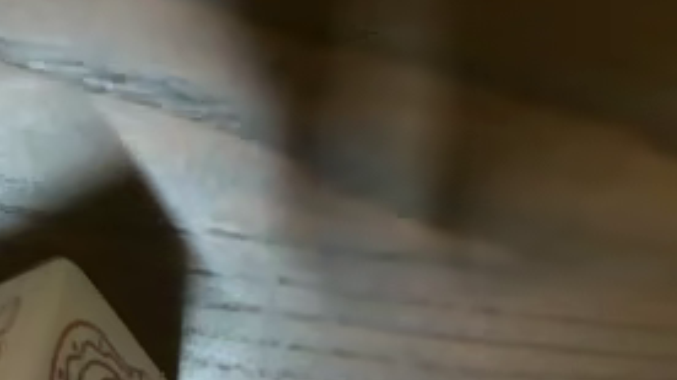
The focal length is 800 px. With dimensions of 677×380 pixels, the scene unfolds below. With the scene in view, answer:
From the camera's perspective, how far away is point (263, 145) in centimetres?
10.5

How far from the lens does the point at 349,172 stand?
0.108 meters

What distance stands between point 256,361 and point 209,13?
0.175ft

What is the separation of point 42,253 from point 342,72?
4.8cm

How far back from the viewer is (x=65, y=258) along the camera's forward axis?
0.109 meters

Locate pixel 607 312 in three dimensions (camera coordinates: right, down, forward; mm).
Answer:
(41, 19, 123)

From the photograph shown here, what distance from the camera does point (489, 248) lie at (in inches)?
4.55

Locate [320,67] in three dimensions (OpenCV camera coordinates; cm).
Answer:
(-0.2, -1.5, 10.1)

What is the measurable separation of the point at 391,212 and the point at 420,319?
0.064 feet

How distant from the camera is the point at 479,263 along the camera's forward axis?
0.382 ft

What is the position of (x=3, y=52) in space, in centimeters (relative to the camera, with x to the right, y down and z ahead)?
(-4.0, -1.6, 9.6)

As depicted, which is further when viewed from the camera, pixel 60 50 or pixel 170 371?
pixel 170 371

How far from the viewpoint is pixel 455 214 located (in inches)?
4.43

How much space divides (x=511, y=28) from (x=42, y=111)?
0.195ft

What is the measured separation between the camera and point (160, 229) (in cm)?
10.9

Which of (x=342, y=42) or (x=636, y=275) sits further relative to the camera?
(x=636, y=275)

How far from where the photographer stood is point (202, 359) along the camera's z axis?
120mm

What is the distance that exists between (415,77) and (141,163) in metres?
0.037

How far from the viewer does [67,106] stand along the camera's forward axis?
0.328 feet

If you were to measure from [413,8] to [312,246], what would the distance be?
0.115 feet
